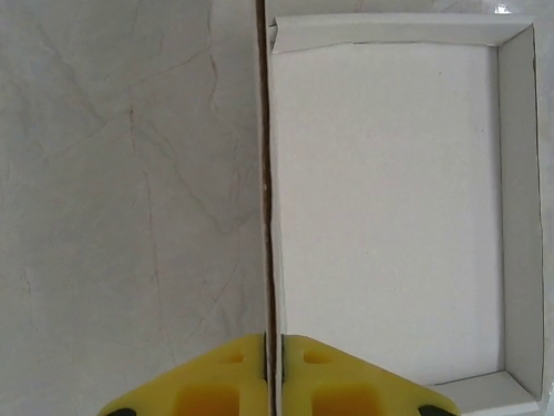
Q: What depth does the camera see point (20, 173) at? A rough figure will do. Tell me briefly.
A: Point (20, 173) sits about 25 cm away.
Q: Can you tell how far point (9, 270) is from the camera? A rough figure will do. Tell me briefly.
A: Approximately 26 cm.
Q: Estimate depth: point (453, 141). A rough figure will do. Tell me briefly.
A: It's about 24 cm away.
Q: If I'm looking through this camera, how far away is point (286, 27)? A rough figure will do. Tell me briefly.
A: It's about 20 cm away.
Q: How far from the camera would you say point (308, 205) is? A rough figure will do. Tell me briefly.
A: The camera is 23 cm from point (308, 205).
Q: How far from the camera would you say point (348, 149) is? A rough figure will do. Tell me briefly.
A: Estimated at 23 cm.
